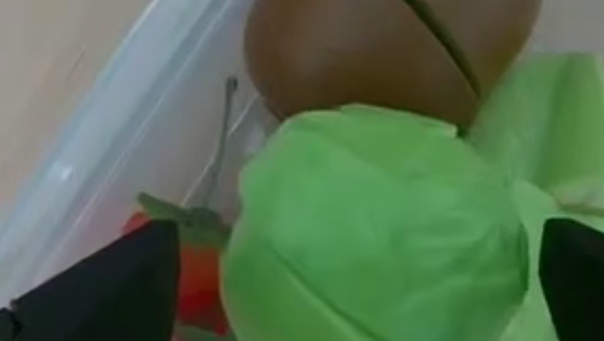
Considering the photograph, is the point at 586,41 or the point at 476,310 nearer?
the point at 476,310

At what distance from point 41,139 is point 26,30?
27mm

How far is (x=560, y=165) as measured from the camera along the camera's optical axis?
0.131 m

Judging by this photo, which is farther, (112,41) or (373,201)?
(112,41)

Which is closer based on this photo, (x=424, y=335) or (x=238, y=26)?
(x=424, y=335)

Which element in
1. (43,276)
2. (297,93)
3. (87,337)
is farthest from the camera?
(43,276)

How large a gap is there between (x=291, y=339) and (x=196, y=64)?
0.267ft

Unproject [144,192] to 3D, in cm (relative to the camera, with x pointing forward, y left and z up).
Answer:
(16.3, 3.8, -0.5)

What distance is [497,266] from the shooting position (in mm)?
104

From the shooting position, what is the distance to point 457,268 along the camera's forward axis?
10.2cm

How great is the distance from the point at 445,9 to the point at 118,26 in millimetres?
81

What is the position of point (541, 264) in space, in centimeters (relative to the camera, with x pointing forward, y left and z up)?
(10.9, -3.8, -1.5)

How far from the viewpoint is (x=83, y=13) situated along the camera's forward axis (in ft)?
0.536

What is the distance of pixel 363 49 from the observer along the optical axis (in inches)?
5.01

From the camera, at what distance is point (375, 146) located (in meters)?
0.107

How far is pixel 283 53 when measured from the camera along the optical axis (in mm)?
130

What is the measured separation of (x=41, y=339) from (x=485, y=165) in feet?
0.237

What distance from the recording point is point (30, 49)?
162 millimetres

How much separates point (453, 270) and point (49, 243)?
0.101 m

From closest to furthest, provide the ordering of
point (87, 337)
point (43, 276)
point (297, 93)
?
point (87, 337)
point (297, 93)
point (43, 276)

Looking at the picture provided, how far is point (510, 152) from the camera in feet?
0.436

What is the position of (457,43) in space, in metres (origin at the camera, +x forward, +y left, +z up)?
(0.129, -0.030, 0.024)
